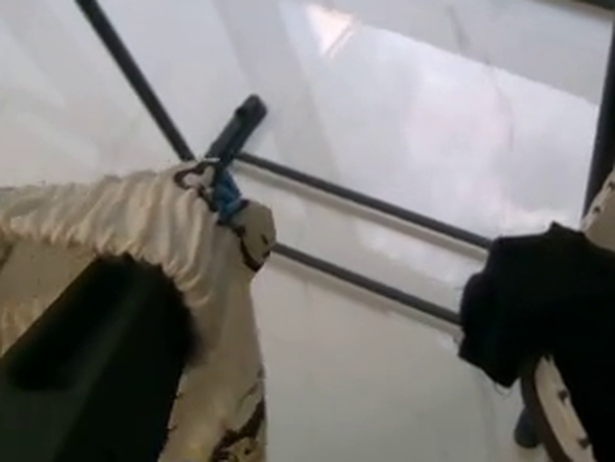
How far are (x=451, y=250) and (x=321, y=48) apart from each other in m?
0.548

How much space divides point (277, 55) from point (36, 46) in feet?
1.791

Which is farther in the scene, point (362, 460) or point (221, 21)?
point (221, 21)

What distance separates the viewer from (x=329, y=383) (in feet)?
3.508

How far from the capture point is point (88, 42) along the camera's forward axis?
155.5 centimetres

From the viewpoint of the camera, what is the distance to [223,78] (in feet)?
4.693

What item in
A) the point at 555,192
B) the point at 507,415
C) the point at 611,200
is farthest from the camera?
the point at 555,192

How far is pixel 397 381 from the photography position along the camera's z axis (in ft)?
3.424

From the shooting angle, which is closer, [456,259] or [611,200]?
[611,200]

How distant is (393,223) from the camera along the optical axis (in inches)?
46.41

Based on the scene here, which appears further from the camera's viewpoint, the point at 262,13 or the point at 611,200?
the point at 262,13

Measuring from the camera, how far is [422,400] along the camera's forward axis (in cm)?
102.2

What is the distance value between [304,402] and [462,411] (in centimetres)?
24.4

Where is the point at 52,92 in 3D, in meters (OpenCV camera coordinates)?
(-0.518, -0.289, 1.500)

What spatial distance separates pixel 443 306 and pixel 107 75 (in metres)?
0.884

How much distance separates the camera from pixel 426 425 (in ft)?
3.288

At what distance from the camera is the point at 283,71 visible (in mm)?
1403

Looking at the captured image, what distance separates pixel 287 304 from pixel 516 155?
0.487 m

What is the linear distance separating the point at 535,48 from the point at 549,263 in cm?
86.1

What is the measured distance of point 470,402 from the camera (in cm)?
100.2

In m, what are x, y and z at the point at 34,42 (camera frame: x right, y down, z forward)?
(-0.589, -0.416, 1.587)

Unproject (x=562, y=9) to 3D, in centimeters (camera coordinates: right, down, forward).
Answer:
(52.8, -46.2, 131.3)

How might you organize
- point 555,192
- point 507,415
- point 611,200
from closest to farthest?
point 611,200
point 507,415
point 555,192
